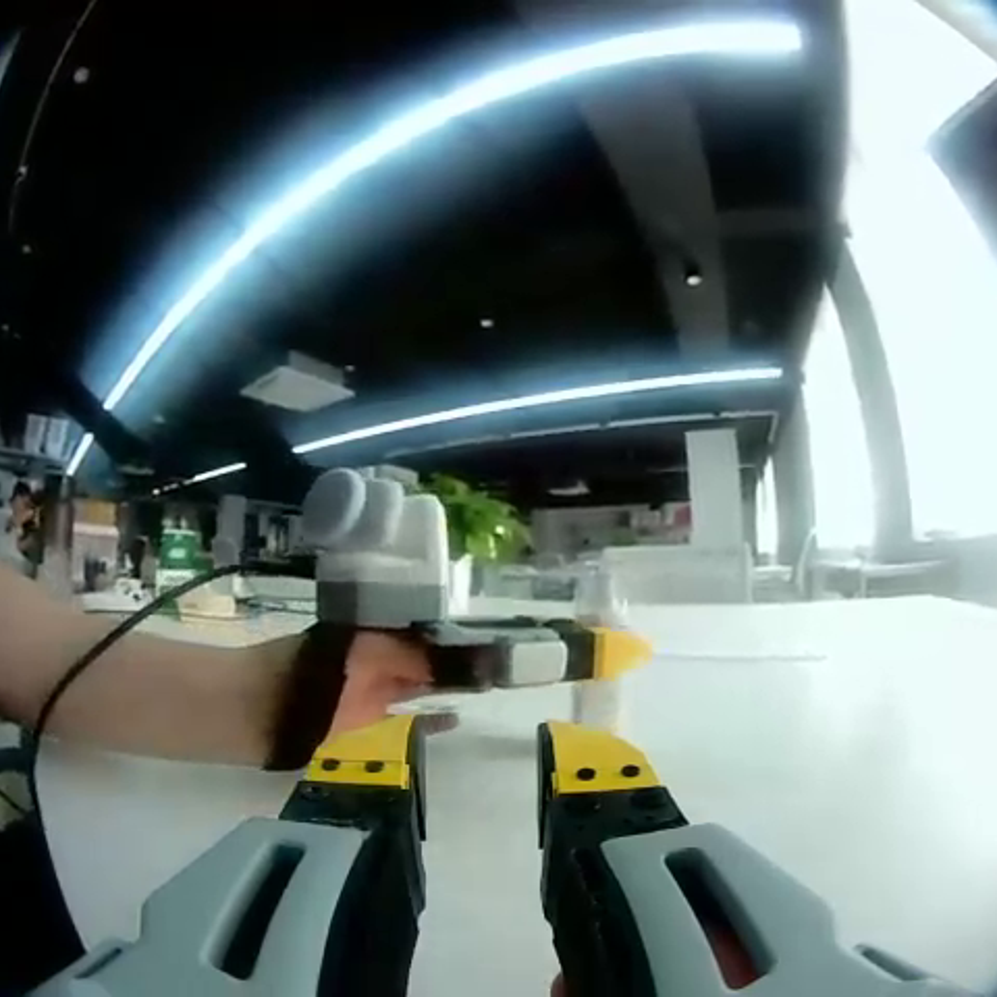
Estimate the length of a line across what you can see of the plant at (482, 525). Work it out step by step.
Actual span ≈ 19.8 cm
Edge pixels: (461, 480), (498, 559)
Span in the image = √((498 − 461)² + (559 − 480)²) = 87 px
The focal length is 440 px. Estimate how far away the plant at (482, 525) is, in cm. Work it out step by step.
Depth = focal length × actual span / span in the image = 440 × 19.8 / 87 = 100.1 cm
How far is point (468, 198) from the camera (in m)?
1.981
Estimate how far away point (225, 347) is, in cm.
306.9
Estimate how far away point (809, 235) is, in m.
1.855
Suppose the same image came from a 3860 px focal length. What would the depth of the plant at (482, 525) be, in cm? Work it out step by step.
Depth = focal length × actual span / span in the image = 3860 × 19.8 / 87 = 878.5 cm
